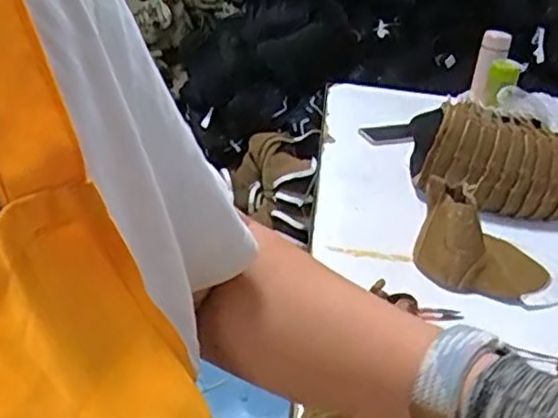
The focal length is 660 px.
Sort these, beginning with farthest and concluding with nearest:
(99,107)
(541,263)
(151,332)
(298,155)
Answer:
(298,155), (541,263), (151,332), (99,107)

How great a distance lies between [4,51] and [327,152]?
135.6 centimetres

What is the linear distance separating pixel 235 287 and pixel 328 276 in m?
0.056

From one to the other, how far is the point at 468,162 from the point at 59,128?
1067 millimetres

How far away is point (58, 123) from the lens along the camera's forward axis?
0.725 feet

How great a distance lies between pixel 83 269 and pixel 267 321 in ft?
0.507

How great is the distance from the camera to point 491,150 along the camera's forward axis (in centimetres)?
124.0

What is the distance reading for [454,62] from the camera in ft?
8.894

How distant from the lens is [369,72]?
113.15 inches

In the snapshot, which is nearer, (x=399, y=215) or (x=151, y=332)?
(x=151, y=332)

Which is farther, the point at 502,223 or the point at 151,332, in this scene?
the point at 502,223

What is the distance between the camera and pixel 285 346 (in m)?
0.366

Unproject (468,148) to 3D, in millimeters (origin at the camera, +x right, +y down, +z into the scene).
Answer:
(360, -115, 1240)

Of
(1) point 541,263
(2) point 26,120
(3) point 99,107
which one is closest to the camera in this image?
(2) point 26,120

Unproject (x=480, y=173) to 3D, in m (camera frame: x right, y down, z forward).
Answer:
(0.386, -0.067, 1.250)

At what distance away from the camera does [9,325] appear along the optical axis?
202mm

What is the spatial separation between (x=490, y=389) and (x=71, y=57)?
0.744 ft

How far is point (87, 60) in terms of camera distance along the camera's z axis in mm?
243

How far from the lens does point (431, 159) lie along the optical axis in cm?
127.8

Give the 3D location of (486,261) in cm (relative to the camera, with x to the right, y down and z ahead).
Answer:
(35.8, 9.1, 112.8)

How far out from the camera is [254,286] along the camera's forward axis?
385 mm

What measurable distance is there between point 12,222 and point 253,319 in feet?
0.630

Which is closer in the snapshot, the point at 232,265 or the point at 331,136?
the point at 232,265
